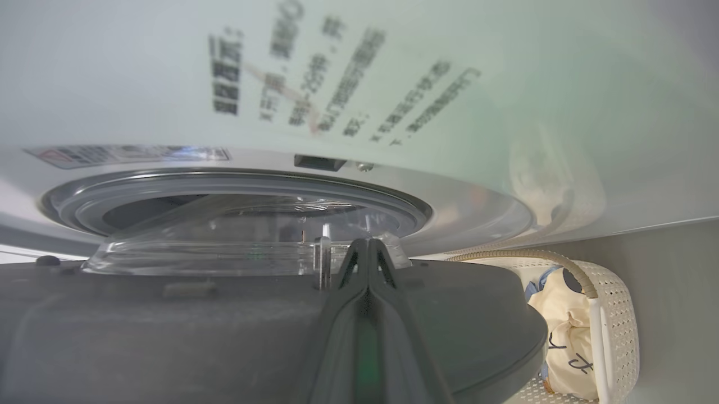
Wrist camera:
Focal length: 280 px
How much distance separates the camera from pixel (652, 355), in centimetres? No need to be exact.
I'd estimate 32 centimetres.
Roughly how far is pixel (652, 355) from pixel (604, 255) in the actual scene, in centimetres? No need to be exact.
13 centimetres
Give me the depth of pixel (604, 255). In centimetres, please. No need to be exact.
Estimated at 38 centimetres.
